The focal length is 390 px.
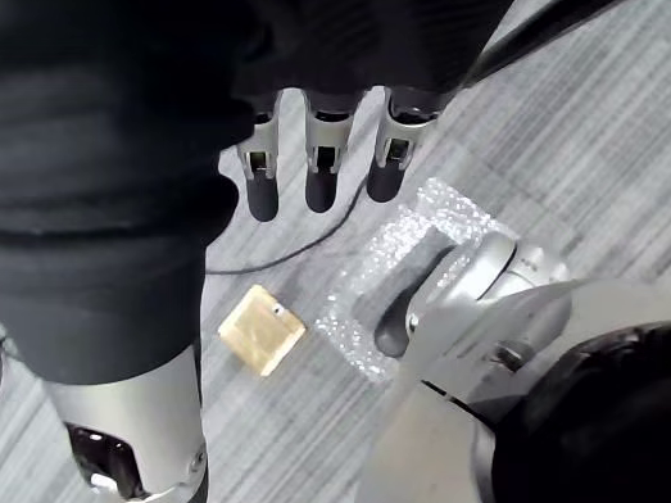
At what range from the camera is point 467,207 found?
1.879 ft

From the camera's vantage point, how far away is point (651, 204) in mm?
543

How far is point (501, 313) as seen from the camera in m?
0.142

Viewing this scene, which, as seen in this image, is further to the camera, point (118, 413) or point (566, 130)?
point (566, 130)

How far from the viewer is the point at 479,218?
570 millimetres

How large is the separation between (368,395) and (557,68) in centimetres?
53.2

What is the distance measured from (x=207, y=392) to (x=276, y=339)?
0.150 metres

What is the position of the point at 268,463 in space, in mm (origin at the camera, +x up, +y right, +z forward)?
(-339, -106, 595)

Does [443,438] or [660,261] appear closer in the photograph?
[443,438]

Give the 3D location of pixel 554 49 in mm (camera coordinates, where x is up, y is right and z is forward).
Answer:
(275, 298, 562)

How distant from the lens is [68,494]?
63.6 centimetres

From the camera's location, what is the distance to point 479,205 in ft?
1.873

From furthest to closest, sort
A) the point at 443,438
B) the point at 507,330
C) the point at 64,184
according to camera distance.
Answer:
the point at 507,330 → the point at 443,438 → the point at 64,184

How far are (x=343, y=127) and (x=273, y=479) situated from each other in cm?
61.0

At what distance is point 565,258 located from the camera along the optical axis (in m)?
0.552

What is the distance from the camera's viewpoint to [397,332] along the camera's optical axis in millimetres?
564

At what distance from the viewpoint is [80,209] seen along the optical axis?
4.1 cm

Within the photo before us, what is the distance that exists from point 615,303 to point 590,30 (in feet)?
1.952

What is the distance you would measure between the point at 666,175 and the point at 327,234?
0.459 metres

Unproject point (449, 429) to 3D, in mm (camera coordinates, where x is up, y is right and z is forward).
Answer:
(-47, 30, 102)

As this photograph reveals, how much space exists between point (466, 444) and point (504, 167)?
0.542m

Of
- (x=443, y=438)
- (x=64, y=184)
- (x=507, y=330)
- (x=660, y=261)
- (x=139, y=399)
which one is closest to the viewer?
(x=64, y=184)

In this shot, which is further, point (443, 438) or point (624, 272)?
point (624, 272)
